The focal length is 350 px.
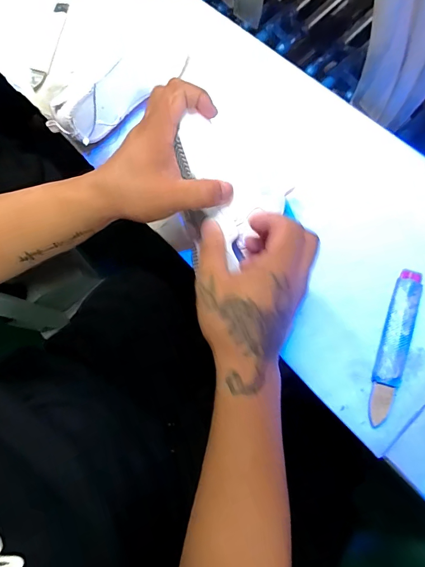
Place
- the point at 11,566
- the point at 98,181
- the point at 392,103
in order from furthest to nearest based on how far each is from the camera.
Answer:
1. the point at 392,103
2. the point at 98,181
3. the point at 11,566

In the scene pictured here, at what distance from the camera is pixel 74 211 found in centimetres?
33.5

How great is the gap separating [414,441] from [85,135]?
0.51 metres

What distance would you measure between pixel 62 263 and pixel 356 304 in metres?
0.92

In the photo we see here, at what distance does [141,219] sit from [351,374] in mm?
263

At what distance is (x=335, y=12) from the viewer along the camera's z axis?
1.811ft

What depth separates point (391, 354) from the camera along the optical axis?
13.73 inches

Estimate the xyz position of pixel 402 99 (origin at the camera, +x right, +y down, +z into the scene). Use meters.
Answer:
(0.222, -0.215, 0.404)

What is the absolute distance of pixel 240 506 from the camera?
0.27 meters

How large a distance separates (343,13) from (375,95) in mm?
223

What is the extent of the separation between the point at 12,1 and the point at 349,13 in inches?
22.09

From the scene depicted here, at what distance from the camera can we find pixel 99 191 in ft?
1.07

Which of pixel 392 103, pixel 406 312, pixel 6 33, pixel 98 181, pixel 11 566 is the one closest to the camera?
pixel 11 566

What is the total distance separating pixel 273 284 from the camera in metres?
0.27

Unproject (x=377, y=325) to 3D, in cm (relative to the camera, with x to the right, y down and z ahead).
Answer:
(17.6, 4.5, 36.6)

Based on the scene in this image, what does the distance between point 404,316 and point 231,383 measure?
0.21 meters

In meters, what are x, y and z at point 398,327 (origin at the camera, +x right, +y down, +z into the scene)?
(0.192, 0.046, 0.354)

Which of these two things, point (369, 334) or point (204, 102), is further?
point (369, 334)

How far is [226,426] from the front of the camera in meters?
0.29

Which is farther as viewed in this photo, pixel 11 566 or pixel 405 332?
pixel 405 332

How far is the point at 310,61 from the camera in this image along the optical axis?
53.2 cm

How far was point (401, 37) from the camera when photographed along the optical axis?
1.202ft
